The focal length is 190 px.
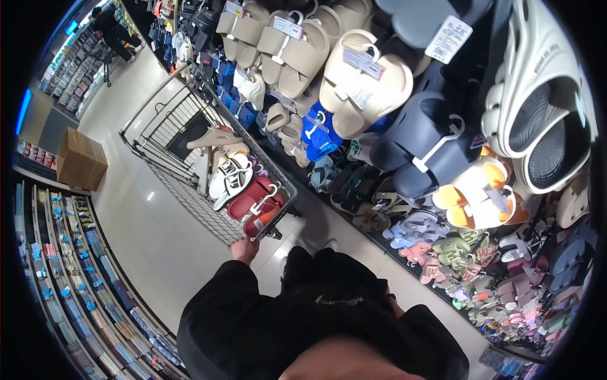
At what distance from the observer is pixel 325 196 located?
1420 millimetres

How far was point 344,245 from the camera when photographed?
56.90 inches

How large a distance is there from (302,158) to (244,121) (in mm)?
452

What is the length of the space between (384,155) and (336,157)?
1.834 ft

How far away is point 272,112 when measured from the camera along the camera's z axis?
2.844 ft

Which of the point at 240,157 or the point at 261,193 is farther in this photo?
the point at 240,157

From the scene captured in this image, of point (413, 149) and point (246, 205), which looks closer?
point (413, 149)

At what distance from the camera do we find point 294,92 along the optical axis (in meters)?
0.519

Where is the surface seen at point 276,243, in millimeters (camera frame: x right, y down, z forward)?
(-237, 440, 1402)

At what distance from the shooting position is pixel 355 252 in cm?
145.8

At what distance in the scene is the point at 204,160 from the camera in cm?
82.0

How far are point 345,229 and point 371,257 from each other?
13.82 inches

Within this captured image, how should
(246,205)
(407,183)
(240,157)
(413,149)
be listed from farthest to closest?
(240,157), (246,205), (407,183), (413,149)

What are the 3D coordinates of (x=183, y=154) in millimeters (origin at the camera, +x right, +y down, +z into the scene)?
(-669, -161, 870)

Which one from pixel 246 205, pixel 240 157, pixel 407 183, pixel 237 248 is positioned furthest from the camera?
pixel 240 157

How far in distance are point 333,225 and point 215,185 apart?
945 millimetres

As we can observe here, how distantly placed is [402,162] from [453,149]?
16.3 cm

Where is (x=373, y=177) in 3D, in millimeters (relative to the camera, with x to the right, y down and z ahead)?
(300, -33, 859)

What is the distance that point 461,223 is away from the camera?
47.7 centimetres

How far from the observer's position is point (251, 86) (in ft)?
2.498

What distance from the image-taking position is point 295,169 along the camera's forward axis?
1.402 m

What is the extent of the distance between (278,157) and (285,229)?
1.788 ft

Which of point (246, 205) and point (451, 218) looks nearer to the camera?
point (451, 218)
